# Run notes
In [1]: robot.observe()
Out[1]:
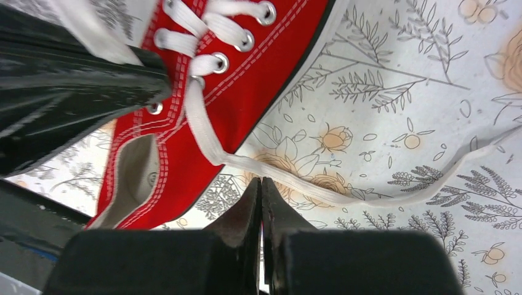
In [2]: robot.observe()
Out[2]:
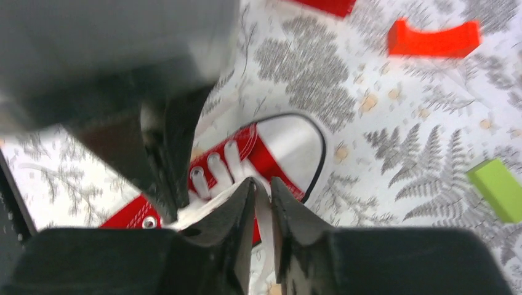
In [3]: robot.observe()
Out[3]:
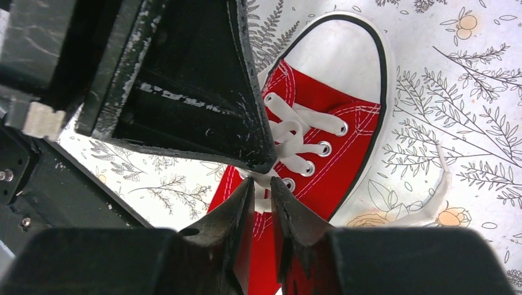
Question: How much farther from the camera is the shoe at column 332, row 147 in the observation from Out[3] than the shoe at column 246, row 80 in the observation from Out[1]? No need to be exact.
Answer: 26mm

